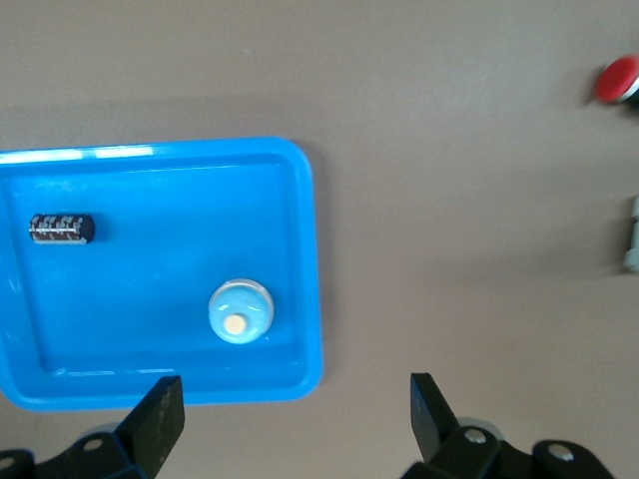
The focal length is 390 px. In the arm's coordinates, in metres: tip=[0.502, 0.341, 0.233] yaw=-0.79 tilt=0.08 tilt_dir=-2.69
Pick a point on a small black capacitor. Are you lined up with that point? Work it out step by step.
Small black capacitor: pixel (61, 228)
Going straight down, the gripper lands at: (314, 261)
Gap right in the image ≈ -0.234 m
Gap up in the image ≈ 0.035 m
Image right, in the arm's axes = (cos(yaw), sin(yaw)) = (cos(-0.79), sin(-0.79)) = (0.704, -0.710)
Image up, in the arm's axes = (-sin(yaw), cos(yaw)) = (0.710, 0.704)
Move = gap right × image right + gap up × image up = -0.234 × (0.704, -0.710) + 0.035 × (0.710, 0.704) = (-0.140, 0.191) m
Goal = tip + move = (0.502, 0.341) + (-0.140, 0.191) = (0.362, 0.532) m
Length of the move = √((-0.140)² + 0.191²) = 0.237 m
Lined up (within 0.02 m)? 0.237 ≥ 0.02, so no
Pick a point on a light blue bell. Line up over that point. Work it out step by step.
Light blue bell: pixel (241, 310)
Going straight down, the gripper lands at: (314, 261)
Gap right in the image ≈ -0.069 m
Gap up in the image ≈ -0.046 m
Image right, in the arm's axes = (cos(yaw), sin(yaw)) = (cos(-0.79), sin(-0.79)) = (0.704, -0.710)
Image up, in the arm's axes = (-sin(yaw), cos(yaw)) = (0.710, 0.704)
Move = gap right × image right + gap up × image up = -0.069 × (0.704, -0.710) + (-0.046) × (0.710, 0.704) = (-0.081, 0.017) m
Goal = tip + move = (0.502, 0.341) + (-0.081, 0.017) = (0.421, 0.358) m
Length of the move = √((-0.081)² + 0.017²) = 0.083 m
Lined up before the move (within 0.02 m)? 0.083 ≥ 0.02, so no
